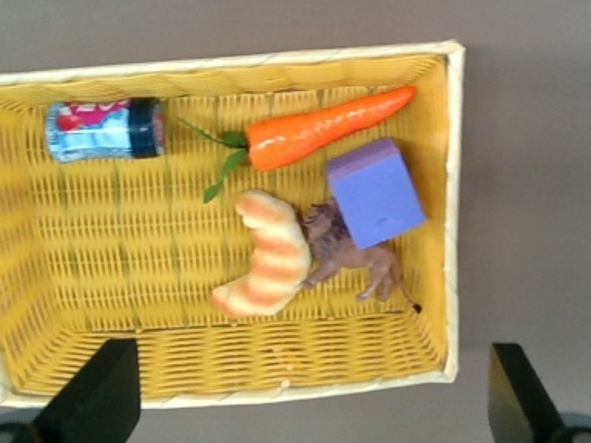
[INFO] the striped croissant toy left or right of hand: Left.
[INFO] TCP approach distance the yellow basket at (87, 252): 35.5 centimeters.
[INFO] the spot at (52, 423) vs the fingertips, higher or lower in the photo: Lower.
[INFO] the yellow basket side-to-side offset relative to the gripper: Left 22.6 centimeters.
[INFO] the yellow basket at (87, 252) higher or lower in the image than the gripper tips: Higher.
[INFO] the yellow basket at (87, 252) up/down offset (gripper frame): Down 8.2 centimeters.
